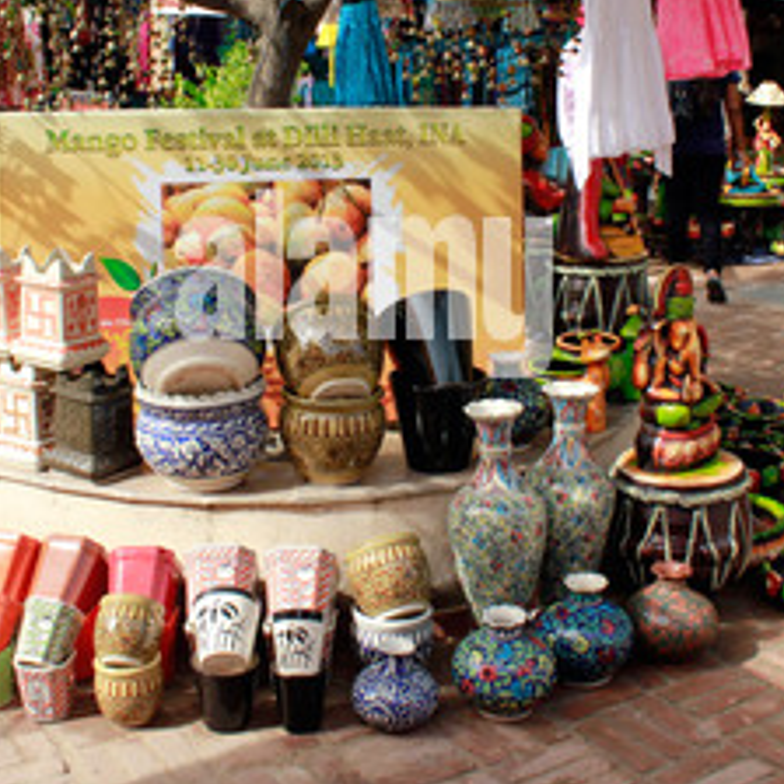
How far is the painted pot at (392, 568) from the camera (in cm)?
422.7
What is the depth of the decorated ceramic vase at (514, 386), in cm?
510.5
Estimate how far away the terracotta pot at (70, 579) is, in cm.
436.7
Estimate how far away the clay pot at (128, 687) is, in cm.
406.6
